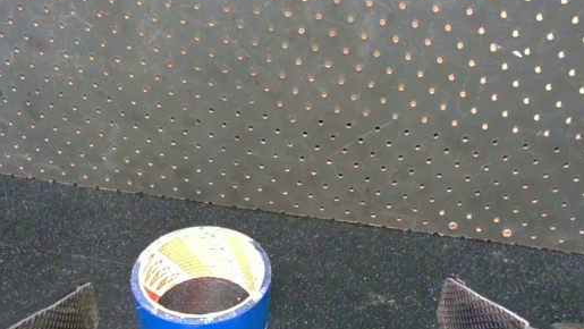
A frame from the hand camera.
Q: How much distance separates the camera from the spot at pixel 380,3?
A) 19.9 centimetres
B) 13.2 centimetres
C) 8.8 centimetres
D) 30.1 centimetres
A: D
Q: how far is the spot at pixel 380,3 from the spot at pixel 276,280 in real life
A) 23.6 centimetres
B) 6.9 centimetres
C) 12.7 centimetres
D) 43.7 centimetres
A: A
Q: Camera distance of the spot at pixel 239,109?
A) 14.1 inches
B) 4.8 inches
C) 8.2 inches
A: A
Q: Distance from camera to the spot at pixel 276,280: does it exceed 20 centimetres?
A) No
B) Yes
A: B
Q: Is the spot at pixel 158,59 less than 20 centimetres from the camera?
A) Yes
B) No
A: B
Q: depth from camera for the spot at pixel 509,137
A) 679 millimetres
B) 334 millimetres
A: B
